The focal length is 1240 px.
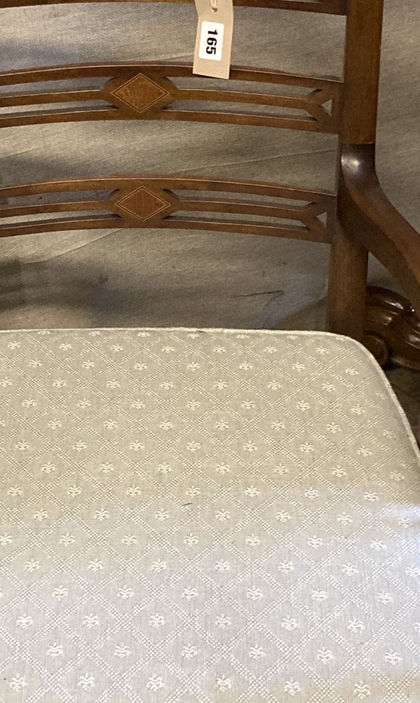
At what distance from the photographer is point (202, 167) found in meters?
1.60

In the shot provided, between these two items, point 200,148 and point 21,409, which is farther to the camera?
point 200,148

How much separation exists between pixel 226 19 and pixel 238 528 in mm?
510

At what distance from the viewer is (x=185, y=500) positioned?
1.03 m

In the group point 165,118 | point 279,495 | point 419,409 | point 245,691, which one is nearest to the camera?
point 245,691

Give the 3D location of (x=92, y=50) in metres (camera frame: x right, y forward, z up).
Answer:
(-0.14, 1.46, 0.36)

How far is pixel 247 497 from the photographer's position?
1035mm

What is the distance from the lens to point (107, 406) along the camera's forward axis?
3.77ft

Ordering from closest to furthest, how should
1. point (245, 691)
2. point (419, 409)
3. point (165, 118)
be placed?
point (245, 691) < point (165, 118) < point (419, 409)

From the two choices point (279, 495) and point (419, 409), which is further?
point (419, 409)

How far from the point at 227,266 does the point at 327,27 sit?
0.35 meters

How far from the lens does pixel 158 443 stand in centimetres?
110

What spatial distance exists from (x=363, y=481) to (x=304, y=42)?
68 centimetres

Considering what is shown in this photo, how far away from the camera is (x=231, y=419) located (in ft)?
3.71

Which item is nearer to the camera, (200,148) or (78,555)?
(78,555)

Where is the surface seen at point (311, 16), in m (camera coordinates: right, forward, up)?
(0.12, 1.51, 0.41)

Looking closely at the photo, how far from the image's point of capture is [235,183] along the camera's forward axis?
4.29 ft

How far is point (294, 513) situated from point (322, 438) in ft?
0.36

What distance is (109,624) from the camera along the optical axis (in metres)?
0.92

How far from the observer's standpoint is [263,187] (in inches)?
51.2

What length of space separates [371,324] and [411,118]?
0.30m

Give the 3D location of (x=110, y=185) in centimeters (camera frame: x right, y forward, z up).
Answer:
(-11, 131, 18)

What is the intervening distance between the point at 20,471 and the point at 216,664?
0.26m
